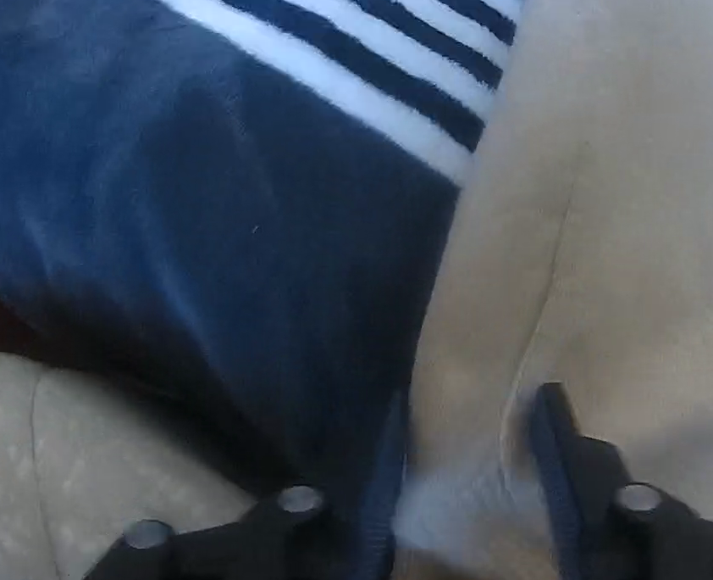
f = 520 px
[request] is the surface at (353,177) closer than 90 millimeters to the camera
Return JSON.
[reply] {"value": false}
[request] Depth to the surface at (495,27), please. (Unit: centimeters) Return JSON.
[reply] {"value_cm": 20}
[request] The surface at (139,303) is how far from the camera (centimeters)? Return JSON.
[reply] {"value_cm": 16}
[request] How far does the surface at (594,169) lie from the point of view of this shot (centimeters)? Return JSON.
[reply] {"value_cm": 18}
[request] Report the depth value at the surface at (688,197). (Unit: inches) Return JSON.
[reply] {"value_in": 7}
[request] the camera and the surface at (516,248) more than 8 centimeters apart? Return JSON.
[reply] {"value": true}
